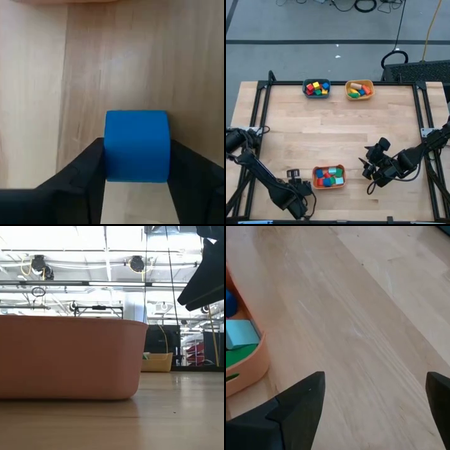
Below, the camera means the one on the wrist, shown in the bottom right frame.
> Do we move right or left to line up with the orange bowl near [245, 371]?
Left
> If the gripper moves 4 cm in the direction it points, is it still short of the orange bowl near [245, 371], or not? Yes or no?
Yes
